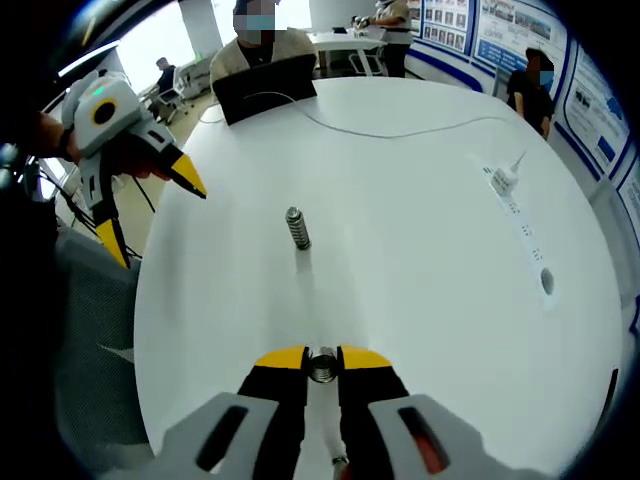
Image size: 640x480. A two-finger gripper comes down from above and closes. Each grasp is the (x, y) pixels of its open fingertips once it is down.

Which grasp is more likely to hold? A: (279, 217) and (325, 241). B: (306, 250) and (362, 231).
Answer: A

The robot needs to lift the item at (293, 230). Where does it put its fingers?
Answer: [[292, 251], [304, 213]]

